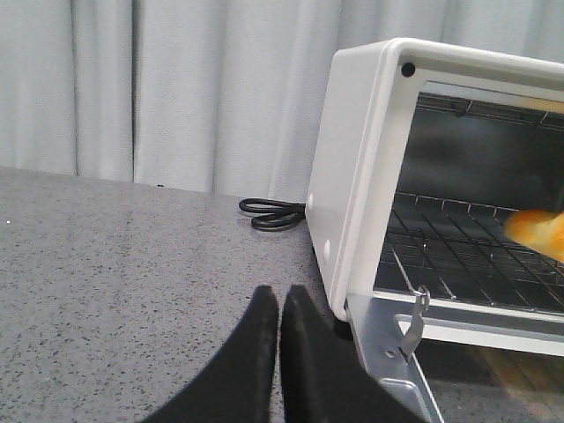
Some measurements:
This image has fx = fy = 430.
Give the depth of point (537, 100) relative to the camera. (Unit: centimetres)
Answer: 26.2 cm
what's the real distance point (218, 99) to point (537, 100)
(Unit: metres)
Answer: 0.403 m
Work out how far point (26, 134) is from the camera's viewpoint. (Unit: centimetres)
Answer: 57.7 cm
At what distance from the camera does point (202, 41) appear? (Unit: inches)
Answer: 21.5 in
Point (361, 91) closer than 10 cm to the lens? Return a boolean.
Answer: false
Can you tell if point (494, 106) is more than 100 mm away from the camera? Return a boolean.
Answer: true
